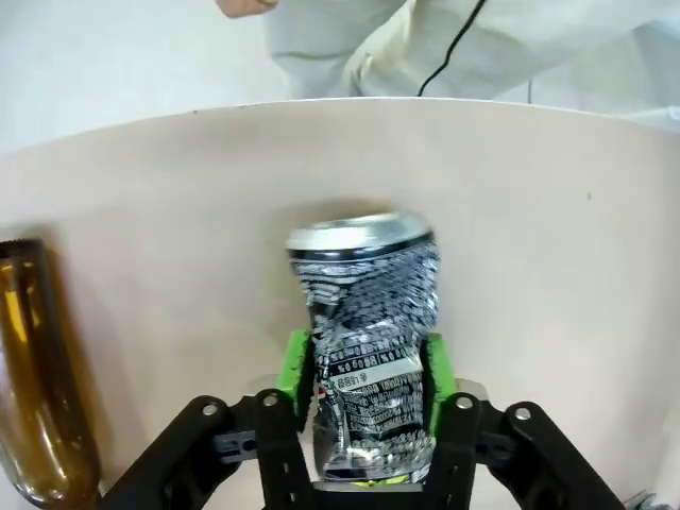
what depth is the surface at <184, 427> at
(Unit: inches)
3.6 in
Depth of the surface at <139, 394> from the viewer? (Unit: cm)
15.8 cm
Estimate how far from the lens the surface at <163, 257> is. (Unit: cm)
15.3 cm
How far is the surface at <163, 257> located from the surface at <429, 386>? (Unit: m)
0.118 m
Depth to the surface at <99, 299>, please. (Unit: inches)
5.9 in
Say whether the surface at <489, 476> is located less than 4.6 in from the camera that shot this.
no
